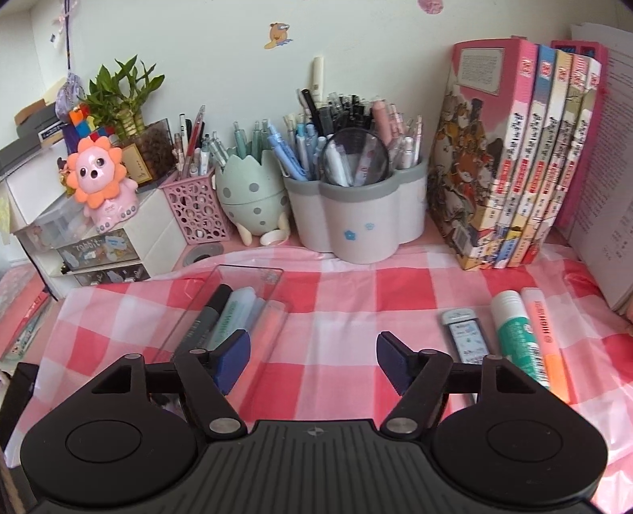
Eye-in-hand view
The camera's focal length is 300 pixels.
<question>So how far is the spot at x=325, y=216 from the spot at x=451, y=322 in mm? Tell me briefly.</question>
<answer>~155 mm</answer>
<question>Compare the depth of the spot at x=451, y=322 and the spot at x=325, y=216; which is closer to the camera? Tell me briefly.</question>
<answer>The spot at x=451, y=322 is in front.</answer>
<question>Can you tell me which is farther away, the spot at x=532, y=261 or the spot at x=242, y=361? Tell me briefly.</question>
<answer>I'd go with the spot at x=532, y=261.</answer>
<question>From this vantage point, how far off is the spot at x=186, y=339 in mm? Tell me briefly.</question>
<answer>It's roughly 221 mm from the lens.</answer>
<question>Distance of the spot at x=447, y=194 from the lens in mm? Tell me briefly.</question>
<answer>Its depth is about 313 mm.</answer>
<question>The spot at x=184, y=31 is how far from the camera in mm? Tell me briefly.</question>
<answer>The spot at x=184, y=31 sits about 269 mm away.</answer>
